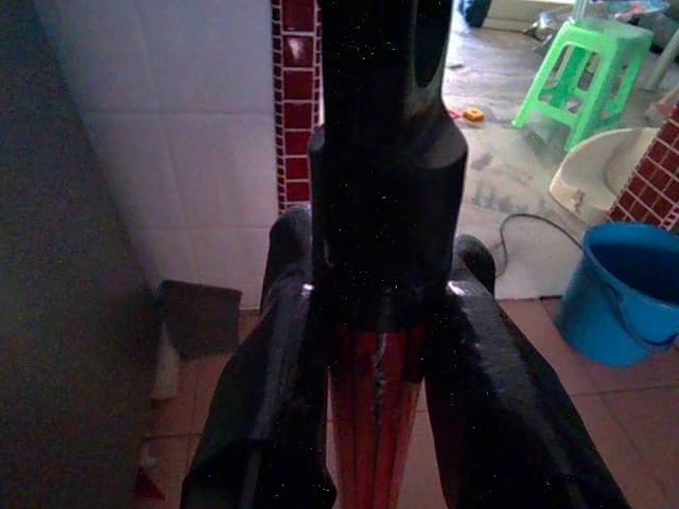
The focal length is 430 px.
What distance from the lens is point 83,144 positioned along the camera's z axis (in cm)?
60.5

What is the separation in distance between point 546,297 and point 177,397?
2.912ft

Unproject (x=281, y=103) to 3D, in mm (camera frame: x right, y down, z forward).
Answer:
(-93, -236, 678)

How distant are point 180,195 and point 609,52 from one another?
1.501 m

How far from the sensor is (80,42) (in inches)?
23.70

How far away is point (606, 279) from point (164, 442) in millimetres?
889

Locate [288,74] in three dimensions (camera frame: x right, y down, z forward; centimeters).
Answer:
(-7.9, -26.9, 64.9)

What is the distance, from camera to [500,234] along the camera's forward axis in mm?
1248

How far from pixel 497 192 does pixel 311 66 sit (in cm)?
93.9

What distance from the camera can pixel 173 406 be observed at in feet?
2.743

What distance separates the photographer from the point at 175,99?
2.196 feet

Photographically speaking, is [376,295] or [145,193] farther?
[145,193]

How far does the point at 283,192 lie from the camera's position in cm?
79.3

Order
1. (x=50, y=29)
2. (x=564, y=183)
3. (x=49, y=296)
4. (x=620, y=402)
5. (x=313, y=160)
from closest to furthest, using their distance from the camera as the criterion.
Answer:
(x=313, y=160)
(x=49, y=296)
(x=50, y=29)
(x=620, y=402)
(x=564, y=183)

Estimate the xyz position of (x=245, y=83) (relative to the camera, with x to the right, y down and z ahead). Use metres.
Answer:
(-0.146, -0.261, 0.661)

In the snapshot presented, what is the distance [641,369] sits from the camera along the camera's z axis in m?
0.956

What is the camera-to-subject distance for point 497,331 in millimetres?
68

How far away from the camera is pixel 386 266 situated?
0.065 m

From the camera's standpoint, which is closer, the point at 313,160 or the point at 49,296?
the point at 313,160

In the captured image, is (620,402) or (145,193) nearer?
(145,193)

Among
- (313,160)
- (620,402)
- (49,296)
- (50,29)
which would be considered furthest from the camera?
(620,402)

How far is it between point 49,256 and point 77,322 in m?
0.104

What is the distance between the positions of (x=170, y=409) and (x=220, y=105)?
572mm
